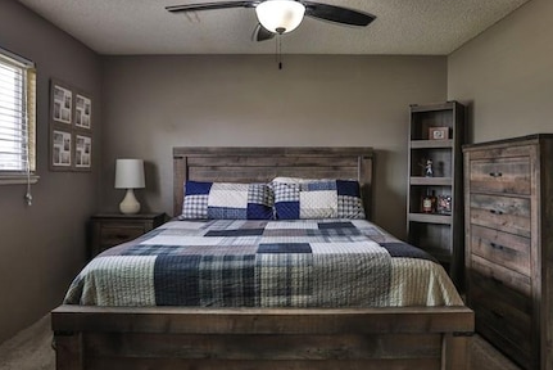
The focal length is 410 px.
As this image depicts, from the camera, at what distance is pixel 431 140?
3.74 meters

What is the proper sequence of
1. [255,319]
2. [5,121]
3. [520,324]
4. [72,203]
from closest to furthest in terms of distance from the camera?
[255,319] → [520,324] → [5,121] → [72,203]

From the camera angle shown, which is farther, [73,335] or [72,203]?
[72,203]

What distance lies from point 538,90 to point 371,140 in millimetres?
1595

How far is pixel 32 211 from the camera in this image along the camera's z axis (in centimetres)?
296

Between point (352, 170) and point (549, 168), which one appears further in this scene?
point (352, 170)

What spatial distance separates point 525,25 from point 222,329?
2.77 m

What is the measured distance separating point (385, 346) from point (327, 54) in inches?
115

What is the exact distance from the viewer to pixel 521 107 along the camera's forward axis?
2.88 meters

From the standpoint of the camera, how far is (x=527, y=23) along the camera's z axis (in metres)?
2.76

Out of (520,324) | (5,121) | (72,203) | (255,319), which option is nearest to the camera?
(255,319)

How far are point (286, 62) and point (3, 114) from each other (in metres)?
2.43

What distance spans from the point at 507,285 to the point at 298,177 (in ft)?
6.74

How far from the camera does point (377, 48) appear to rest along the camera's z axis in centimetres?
379

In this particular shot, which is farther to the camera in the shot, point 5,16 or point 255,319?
point 5,16

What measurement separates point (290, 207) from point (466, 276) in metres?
1.42

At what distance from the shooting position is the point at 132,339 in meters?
1.90

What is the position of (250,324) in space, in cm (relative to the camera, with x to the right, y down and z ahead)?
(-11, 62, 186)

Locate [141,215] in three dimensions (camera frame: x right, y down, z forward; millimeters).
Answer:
(-1227, 271, 3791)

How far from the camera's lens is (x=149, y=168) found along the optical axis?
411 cm

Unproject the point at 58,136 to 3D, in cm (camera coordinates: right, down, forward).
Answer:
(-173, -39, 328)

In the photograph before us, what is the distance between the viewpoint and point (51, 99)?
125 inches

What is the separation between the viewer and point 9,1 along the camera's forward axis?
8.78ft
